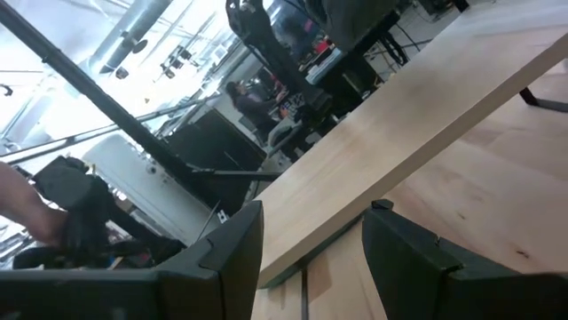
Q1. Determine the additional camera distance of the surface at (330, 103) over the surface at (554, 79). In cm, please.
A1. 41.7cm

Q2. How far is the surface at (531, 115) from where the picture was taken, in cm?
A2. 34.0cm

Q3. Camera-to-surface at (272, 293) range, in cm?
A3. 48.9cm

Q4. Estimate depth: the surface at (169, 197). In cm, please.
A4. 347.9cm

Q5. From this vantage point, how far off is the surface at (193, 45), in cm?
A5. 343.6cm

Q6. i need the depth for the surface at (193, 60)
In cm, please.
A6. 348.0cm

